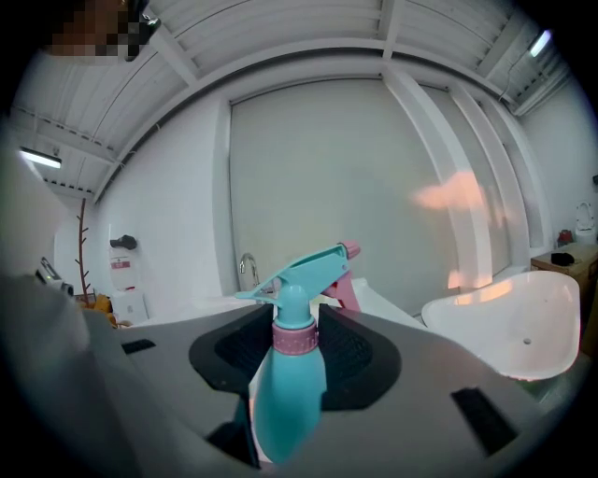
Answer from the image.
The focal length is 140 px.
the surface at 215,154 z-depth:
856 millimetres
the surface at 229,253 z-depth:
875 millimetres
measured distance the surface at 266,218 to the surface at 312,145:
618 millimetres
